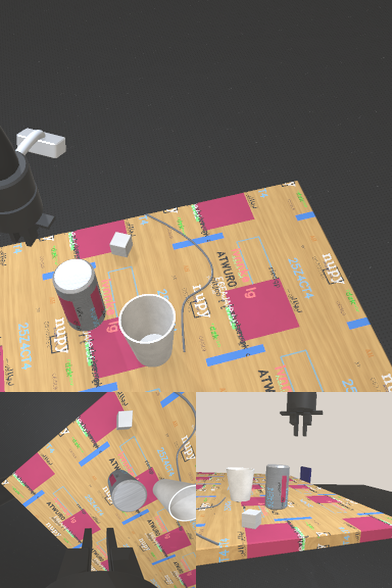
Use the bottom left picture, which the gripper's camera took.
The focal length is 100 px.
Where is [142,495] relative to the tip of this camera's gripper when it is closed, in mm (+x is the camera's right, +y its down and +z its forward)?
(80, -42, 70)

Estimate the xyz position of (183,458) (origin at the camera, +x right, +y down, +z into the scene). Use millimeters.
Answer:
(231, -85, 280)

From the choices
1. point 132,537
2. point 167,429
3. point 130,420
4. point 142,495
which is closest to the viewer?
point 142,495

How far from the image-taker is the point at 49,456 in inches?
11.28

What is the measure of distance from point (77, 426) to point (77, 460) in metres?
0.08

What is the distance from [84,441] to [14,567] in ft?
7.22

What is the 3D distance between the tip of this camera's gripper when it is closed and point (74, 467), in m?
0.22

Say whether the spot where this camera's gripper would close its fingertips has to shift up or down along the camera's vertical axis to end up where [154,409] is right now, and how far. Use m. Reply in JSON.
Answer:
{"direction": "up", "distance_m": 0.243}

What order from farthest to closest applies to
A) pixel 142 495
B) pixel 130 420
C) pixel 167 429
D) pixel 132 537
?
pixel 132 537 → pixel 167 429 → pixel 130 420 → pixel 142 495

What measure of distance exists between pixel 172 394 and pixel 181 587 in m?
0.73

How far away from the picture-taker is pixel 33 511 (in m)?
0.35

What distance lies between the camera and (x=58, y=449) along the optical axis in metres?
0.28

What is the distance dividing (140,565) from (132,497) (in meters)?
0.39

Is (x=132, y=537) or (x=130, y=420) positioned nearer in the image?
(x=130, y=420)

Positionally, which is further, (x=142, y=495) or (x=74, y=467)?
(x=74, y=467)

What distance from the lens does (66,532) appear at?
376 mm

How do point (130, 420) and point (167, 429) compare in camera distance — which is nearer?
point (130, 420)

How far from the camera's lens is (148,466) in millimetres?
289

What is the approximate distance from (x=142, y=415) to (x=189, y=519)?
0.863 ft

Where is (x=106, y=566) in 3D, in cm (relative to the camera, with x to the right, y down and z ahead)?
(3.6, 31.8, 43.3)

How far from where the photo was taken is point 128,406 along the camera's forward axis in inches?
9.55

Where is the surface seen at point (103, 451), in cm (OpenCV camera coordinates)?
(1.5, -10.4, 27.8)

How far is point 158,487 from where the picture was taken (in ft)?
0.91

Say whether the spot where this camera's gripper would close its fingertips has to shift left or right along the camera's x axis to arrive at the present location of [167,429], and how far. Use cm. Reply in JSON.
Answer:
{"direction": "right", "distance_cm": 17.2}

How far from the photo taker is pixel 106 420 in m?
0.25

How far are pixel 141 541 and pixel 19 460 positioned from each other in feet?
3.99

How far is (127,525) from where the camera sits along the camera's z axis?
0.36m
